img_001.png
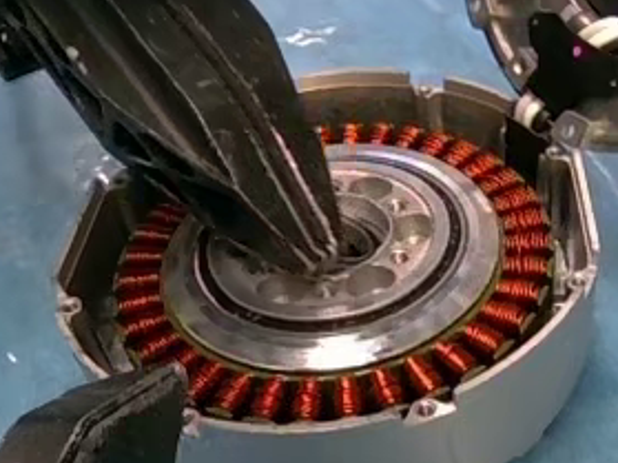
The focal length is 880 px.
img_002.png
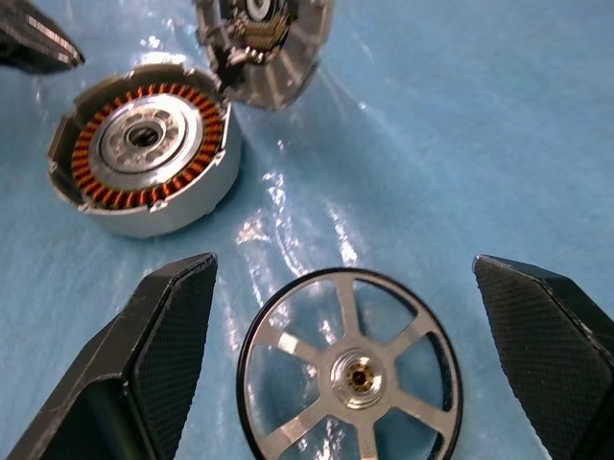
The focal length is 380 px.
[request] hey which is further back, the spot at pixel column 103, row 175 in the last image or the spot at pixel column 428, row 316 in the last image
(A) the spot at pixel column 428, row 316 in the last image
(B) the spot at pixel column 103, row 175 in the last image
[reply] B
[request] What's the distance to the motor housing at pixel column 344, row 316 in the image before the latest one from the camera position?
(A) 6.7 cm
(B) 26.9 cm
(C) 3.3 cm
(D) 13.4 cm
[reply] D
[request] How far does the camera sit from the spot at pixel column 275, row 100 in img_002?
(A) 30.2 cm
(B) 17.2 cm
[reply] B
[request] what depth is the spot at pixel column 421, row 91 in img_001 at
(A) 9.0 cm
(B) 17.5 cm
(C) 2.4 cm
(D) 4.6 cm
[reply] B
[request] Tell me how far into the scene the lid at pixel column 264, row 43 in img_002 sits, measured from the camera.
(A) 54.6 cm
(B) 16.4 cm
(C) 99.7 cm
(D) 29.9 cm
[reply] B
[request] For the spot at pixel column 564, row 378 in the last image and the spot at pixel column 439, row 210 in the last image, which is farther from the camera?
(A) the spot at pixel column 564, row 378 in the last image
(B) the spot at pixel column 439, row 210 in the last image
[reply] B
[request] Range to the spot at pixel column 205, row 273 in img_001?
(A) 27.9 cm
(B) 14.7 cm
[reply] B
